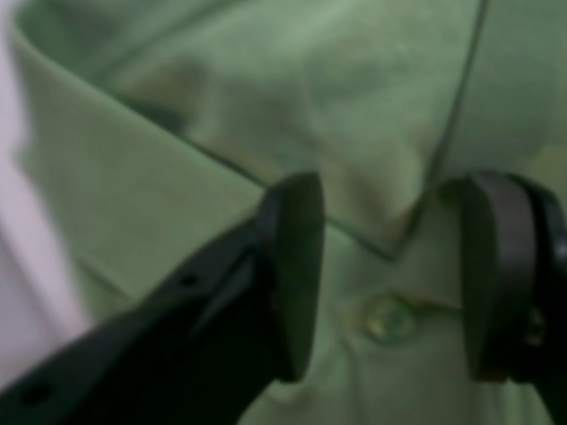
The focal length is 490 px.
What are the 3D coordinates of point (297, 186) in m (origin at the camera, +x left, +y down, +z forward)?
(-0.003, -0.006, 0.106)

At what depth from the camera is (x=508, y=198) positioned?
86 millimetres

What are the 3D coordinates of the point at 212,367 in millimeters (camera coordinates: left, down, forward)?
(11, 26, 84)

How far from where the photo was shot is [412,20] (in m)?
0.122

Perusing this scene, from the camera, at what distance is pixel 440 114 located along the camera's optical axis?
12.1 cm

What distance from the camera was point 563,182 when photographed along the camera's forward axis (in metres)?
0.109

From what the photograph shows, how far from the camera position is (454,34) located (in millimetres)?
120

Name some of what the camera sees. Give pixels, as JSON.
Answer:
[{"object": "button", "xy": [389, 320]}]

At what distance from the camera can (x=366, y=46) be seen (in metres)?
0.123

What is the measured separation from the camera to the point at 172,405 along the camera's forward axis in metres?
0.077

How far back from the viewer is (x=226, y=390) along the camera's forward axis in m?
0.088
